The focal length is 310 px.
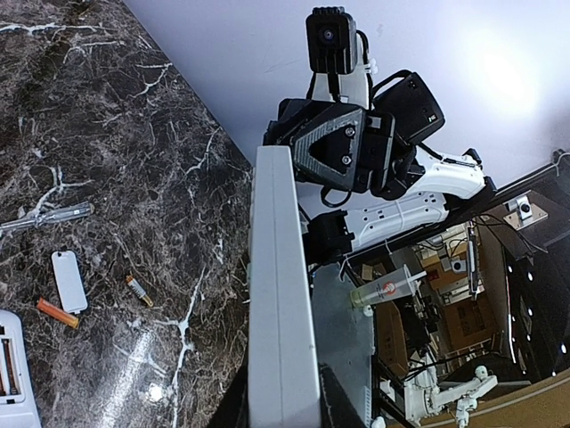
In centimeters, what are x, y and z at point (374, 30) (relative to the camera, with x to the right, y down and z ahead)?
(20.1, -38.1, 53.2)

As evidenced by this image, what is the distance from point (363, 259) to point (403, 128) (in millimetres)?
630

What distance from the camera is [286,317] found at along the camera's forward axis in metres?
0.088

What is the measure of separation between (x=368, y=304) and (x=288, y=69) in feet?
2.185

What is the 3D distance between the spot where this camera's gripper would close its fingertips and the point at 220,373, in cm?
31.7

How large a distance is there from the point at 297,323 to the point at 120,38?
57.6cm

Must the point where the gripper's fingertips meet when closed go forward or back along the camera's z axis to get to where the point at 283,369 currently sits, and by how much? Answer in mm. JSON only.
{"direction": "back", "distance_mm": 17}

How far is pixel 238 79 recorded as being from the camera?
0.626 m

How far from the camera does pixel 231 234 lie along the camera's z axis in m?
0.509

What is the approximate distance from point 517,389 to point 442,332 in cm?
276.0

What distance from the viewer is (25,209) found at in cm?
22.9

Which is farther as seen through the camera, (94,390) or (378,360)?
(378,360)

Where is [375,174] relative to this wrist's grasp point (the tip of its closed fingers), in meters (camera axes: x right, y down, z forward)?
(0.077, -0.087, 0.144)

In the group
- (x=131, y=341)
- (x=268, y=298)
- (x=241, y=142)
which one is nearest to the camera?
(x=268, y=298)

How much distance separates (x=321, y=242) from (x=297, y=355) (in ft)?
1.579

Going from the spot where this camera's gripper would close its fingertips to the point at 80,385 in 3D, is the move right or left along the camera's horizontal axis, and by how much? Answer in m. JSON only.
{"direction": "left", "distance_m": 0.182}

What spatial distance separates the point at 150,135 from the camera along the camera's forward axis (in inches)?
16.91

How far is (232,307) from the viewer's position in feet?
1.427

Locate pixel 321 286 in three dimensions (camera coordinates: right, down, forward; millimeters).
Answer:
(104, 170, 714)

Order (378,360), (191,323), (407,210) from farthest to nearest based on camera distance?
1. (378,360)
2. (407,210)
3. (191,323)

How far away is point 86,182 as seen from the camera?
306mm

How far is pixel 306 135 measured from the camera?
18.8 centimetres

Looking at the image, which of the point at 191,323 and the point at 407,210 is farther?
the point at 407,210

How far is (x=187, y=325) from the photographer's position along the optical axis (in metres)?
0.353

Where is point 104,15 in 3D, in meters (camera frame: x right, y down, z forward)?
(-0.318, -0.367, 0.417)

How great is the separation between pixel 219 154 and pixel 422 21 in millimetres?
508

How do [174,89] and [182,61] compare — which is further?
[182,61]
